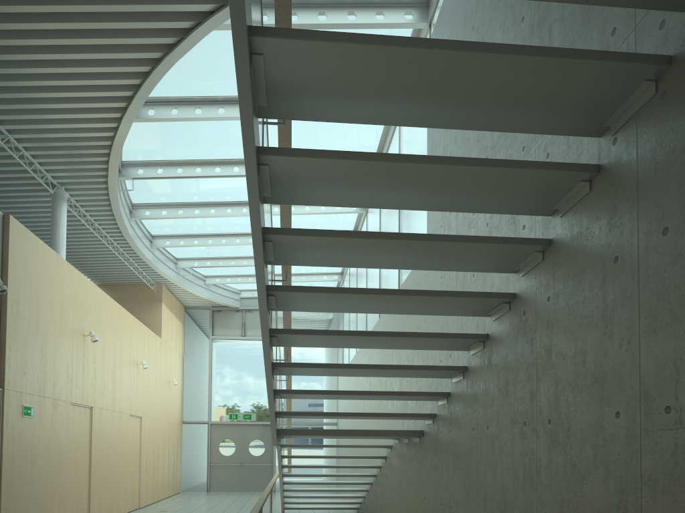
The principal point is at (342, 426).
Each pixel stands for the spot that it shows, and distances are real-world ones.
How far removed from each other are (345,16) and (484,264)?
4247mm

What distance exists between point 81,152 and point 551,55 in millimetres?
7353

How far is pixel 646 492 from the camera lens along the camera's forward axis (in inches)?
85.5

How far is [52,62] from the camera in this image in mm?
5810

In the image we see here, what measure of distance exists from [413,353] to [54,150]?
5.49 m

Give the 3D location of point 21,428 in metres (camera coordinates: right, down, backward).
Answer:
(-3.97, 0.03, -7.02)

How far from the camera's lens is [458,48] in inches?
78.2

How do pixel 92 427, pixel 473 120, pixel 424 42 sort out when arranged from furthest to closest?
1. pixel 92 427
2. pixel 473 120
3. pixel 424 42

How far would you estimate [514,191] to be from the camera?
107 inches

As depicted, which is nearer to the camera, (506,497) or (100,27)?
(506,497)

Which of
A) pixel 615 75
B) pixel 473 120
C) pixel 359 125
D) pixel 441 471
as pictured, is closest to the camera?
pixel 615 75

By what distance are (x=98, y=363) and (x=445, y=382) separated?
22.9 ft

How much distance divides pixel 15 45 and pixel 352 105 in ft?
17.1

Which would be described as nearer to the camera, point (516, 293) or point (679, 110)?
point (679, 110)

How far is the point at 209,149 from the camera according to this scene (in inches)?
342

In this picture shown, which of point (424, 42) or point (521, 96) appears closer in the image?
point (424, 42)

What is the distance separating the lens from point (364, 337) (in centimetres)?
393

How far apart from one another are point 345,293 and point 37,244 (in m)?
5.87

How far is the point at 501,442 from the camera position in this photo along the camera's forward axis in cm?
369

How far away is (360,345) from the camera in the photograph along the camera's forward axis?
4.21 metres

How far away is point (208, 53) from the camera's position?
255 inches

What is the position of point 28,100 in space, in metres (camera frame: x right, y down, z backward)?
(-3.54, -3.68, -6.41)

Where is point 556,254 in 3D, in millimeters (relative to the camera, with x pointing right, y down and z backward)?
(1108, -894, -2945)
